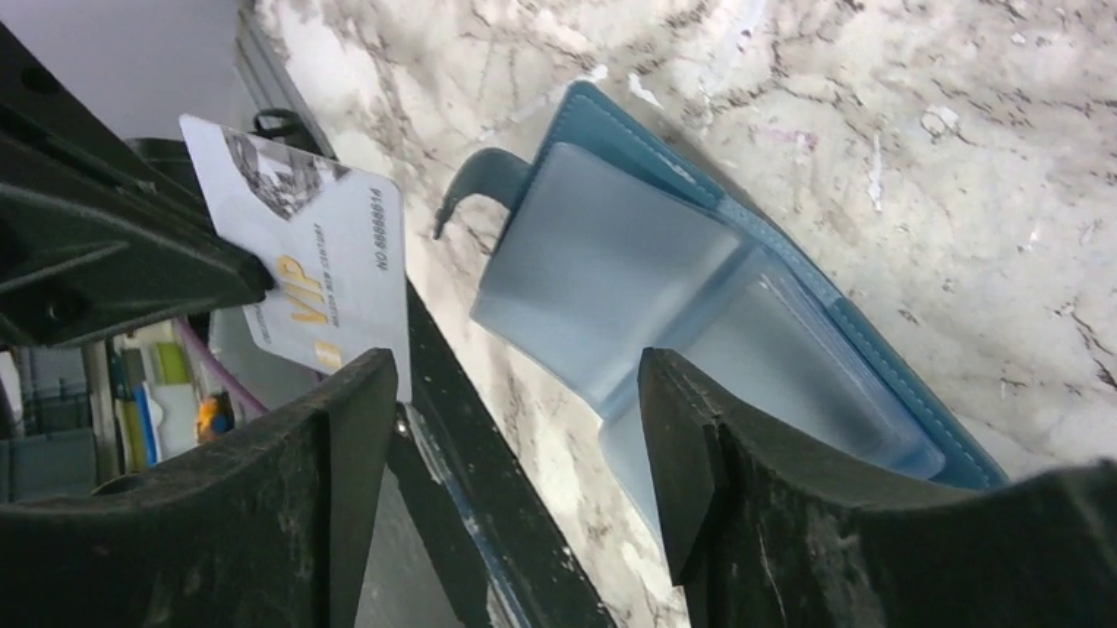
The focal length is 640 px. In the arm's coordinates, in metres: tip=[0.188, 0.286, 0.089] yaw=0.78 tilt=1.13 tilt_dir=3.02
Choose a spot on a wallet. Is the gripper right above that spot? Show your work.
Wallet: pixel (640, 262)
Where the gripper would land: (702, 328)
Error right in the picture ≈ -0.017 m
Error up in the picture ≈ 0.020 m
Picture right, in the arm's axes = (cos(yaw), sin(yaw)) = (cos(0.78), sin(0.78)) = (0.711, 0.703)
Picture up, in the arm's axes = (-sin(yaw), cos(yaw)) = (-0.703, 0.711)
Move = error right × picture right + error up × picture up = -0.017 × (0.711, 0.703) + 0.020 × (-0.703, 0.711) = (-0.026, 0.002) m
New position = tip + move = (0.188, 0.286) + (-0.026, 0.002) = (0.162, 0.288) m
Length of the move = √((-0.026)² + 0.002²) = 0.026 m
Lined up (within 0.02 m)? 0.026 ≥ 0.02, so no
